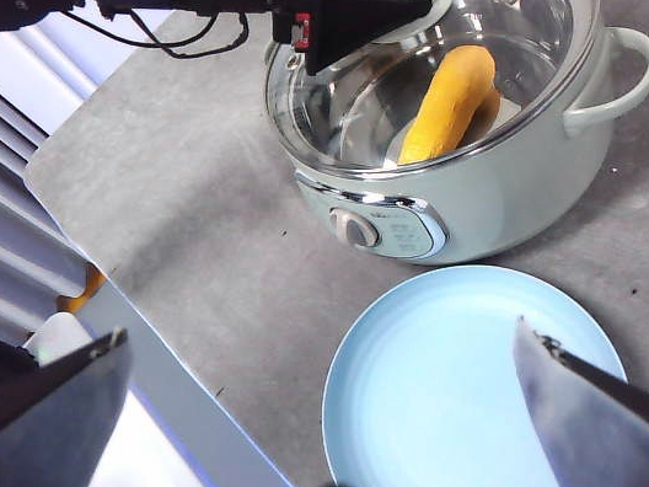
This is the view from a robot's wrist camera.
Question: How much distance separates the camera from the surface at (173, 111)?
a: 44.3 in
b: 28.7 in
Answer: b

Question: Seen from the camera, which is farther off, the surface at (524, 185) or the surface at (225, 379)?
a: the surface at (225, 379)
b: the surface at (524, 185)
Answer: a

Question: Guess how far the surface at (518, 279) is from the lens.
a: 15.4 in
b: 7.3 in
c: 32.7 in
d: 3.4 in
Answer: a

Question: ok so the surface at (236, 23) and the surface at (11, 91), which one is further away from the camera in this shot
a: the surface at (236, 23)
b: the surface at (11, 91)
Answer: b

Question: What depth would a depth sensor at the camera report for the surface at (321, 181)?
a: 15.1 in
b: 31.1 in
c: 21.7 in
d: 10.5 in
Answer: a

